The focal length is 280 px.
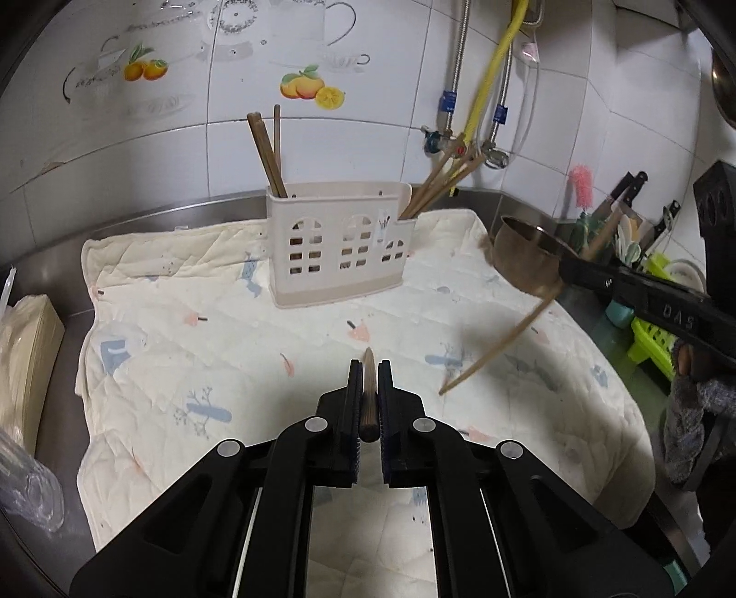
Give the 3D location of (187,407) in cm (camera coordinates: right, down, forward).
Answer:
(-17.2, 10.4, 21.1)

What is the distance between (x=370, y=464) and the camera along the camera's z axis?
0.21 metres

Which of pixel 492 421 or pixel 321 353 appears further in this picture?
pixel 321 353

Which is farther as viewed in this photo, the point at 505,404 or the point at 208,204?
the point at 208,204

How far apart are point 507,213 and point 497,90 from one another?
12.00 inches

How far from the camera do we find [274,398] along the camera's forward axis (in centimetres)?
24.5

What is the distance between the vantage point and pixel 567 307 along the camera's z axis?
18.25 inches

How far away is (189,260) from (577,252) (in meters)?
0.76

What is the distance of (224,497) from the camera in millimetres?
45

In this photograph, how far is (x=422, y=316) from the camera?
0.37 metres

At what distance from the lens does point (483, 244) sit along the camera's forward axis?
1.949ft

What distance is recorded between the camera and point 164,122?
0.787ft

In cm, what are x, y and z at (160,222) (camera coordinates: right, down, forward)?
(-28.0, -9.9, 29.2)

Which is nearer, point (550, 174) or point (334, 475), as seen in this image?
point (334, 475)

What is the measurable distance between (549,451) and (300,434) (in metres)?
0.28

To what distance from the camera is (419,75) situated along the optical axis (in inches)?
14.53

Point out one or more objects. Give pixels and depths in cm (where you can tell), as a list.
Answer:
- dark brown chopstick [369,396]
- quilted mat [193,350]: 26.5 cm
- green rack [658,336]
- cream utensil holder [341,244]: 32.7 cm

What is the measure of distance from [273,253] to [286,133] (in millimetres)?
187
